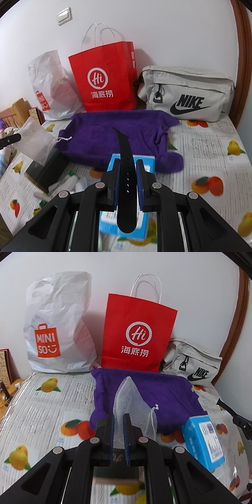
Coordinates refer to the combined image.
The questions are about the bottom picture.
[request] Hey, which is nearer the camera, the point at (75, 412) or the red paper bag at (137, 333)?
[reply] point at (75, 412)
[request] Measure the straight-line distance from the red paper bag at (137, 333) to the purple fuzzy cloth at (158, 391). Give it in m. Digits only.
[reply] 0.208
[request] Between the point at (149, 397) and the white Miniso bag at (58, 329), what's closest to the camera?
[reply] white Miniso bag at (58, 329)
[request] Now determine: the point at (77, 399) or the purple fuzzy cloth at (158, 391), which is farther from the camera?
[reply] purple fuzzy cloth at (158, 391)
